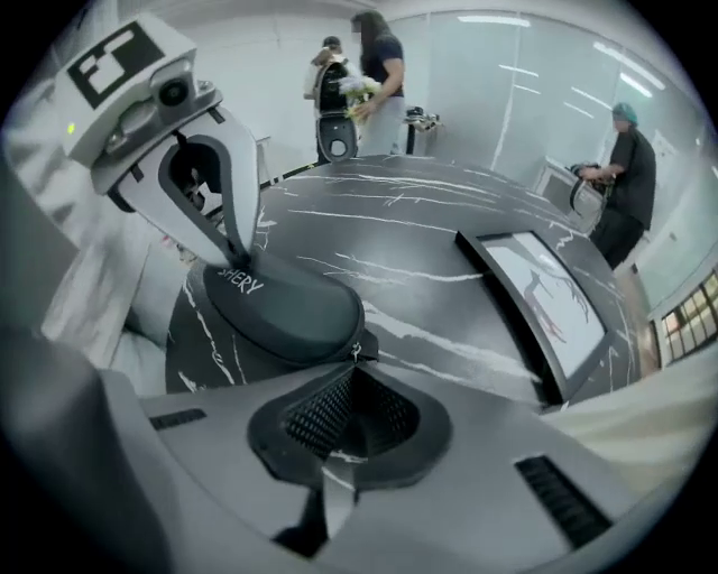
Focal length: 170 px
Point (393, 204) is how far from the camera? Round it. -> Close to 10 inches.
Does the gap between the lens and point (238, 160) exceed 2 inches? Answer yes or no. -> yes
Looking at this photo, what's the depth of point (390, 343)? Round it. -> That's 5 inches.
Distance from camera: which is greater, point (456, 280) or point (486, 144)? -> The farther one is point (486, 144).
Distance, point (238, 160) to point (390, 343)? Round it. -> Around 7 inches, point to point.
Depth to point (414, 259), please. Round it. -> Maybe 7 inches.
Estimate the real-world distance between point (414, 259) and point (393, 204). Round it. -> It comes to 5 inches.
